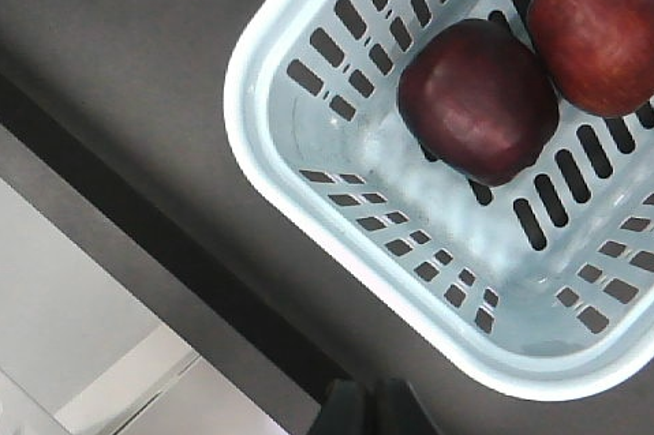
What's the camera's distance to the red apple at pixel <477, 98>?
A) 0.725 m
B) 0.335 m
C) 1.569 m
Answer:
B
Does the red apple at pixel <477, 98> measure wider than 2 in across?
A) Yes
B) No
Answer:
A
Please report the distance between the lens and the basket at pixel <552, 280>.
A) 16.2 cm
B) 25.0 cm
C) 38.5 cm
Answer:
C
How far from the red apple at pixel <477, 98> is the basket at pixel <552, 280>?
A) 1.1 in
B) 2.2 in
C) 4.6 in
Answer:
C
